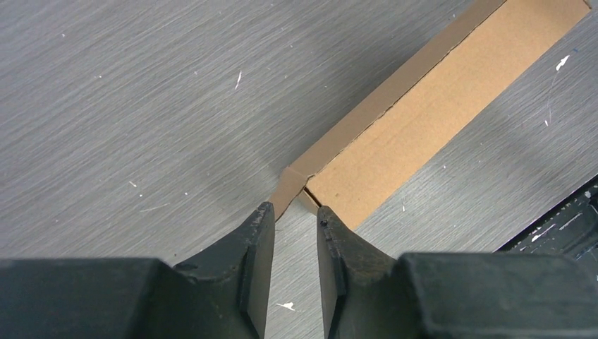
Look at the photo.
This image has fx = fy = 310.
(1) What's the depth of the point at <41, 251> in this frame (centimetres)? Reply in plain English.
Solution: From the viewpoint of this photo, the point at <41, 251> is 36.6 centimetres away.
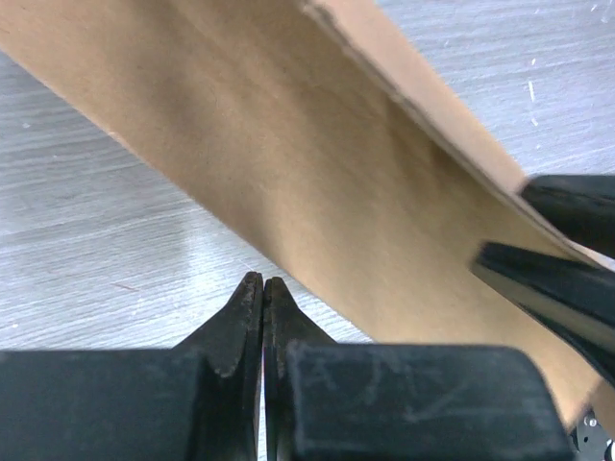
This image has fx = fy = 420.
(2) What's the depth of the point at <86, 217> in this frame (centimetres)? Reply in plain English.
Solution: From the viewpoint of this photo, the point at <86, 217> is 24.0 centimetres away.
